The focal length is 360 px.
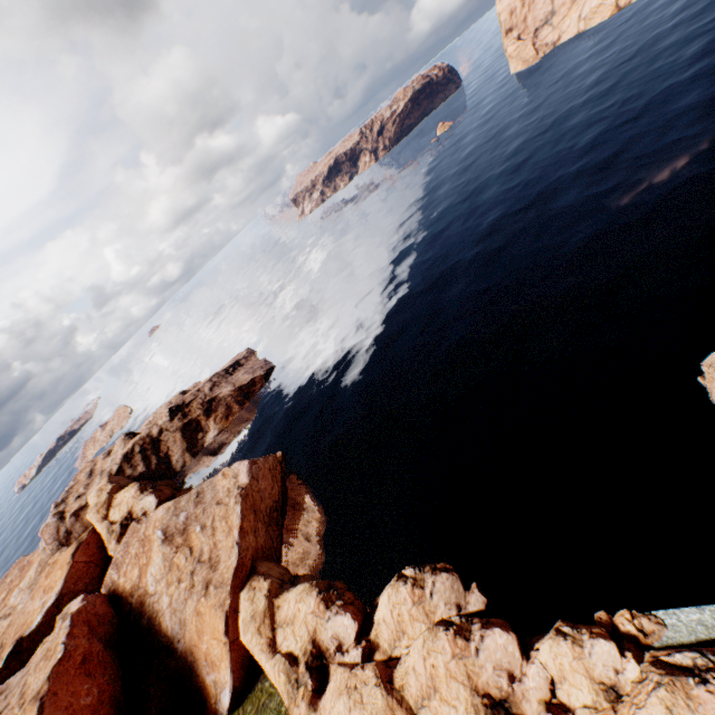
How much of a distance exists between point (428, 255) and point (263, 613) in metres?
59.1

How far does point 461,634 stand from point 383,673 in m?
6.03

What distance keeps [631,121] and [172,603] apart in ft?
291

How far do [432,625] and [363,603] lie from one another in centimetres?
819

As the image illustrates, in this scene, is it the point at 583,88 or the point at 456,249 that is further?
the point at 583,88

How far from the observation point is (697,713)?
14094 mm

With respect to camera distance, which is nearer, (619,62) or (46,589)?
(46,589)

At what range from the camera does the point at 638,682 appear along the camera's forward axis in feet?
54.6

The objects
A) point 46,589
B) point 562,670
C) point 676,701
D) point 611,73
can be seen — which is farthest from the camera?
point 611,73

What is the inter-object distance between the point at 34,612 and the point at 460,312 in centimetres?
7358

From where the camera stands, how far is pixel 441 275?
59.1m

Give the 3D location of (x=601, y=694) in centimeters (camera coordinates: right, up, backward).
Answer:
(1205, -1662, -1764)

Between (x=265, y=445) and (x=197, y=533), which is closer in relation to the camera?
(x=197, y=533)

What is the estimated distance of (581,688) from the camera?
720 inches

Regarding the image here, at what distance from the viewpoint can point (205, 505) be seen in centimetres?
4356

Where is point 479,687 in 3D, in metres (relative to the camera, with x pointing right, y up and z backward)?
(6.87, -18.54, -20.08)

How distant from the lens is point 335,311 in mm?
77438

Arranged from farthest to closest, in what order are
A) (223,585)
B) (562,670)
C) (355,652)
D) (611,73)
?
(611,73), (223,585), (355,652), (562,670)

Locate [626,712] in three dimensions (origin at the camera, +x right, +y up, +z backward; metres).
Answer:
(12.21, -16.12, -16.25)

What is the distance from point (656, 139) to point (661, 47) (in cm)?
3465

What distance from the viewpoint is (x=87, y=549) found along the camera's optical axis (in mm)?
55875

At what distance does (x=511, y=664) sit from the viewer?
20500mm

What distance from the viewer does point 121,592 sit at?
150 feet
